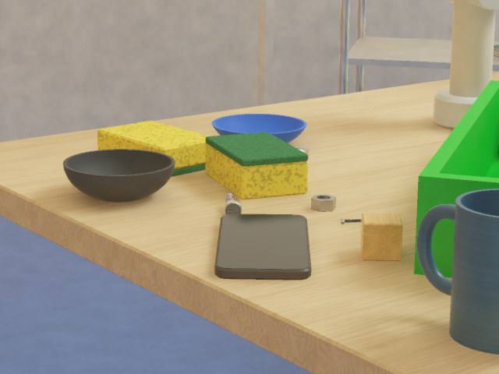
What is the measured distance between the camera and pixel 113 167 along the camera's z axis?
1256 millimetres

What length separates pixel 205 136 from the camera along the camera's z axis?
1.322 metres

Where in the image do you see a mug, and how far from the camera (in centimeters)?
(468, 267), 86.9 centimeters

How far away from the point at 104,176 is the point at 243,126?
1.019 feet

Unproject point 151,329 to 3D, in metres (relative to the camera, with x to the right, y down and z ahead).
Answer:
(-0.221, 0.322, 3.121)

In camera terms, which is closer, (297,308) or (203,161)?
(297,308)

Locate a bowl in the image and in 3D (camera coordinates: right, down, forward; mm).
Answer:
(118, 166), at (-119, -19, 1258)

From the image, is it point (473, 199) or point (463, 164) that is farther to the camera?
point (463, 164)

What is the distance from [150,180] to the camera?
1.180 m

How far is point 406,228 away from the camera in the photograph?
1.133 metres

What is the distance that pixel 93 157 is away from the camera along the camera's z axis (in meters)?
1.251

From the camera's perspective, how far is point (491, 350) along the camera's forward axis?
86.9 centimetres

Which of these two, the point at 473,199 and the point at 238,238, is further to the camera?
the point at 238,238

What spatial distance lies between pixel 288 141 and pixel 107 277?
212.6 cm

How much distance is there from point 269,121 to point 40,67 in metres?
3.030

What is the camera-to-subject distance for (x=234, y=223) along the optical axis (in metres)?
1.114

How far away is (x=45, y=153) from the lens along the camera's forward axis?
1.373m

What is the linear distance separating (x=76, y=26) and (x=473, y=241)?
3580 millimetres

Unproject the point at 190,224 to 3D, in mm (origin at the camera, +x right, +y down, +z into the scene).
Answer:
(-48, 31, 1138)
